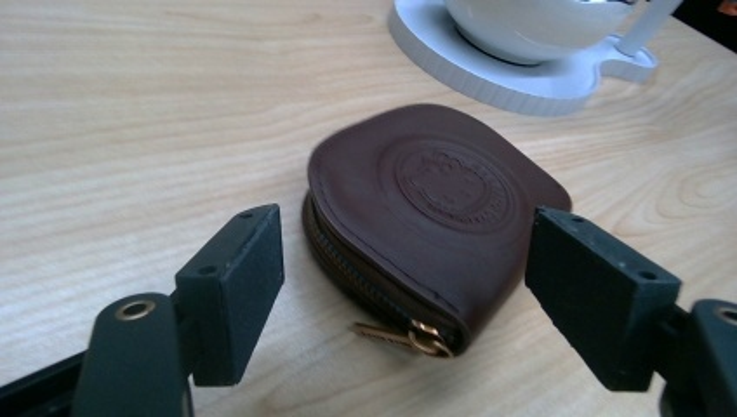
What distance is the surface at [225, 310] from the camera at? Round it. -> about 7 centimetres
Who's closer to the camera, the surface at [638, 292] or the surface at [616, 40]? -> the surface at [638, 292]
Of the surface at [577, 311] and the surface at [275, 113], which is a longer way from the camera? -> the surface at [275, 113]
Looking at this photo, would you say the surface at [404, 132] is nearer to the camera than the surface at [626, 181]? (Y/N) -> Y
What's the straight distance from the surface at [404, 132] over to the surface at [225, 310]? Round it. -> about 11 centimetres
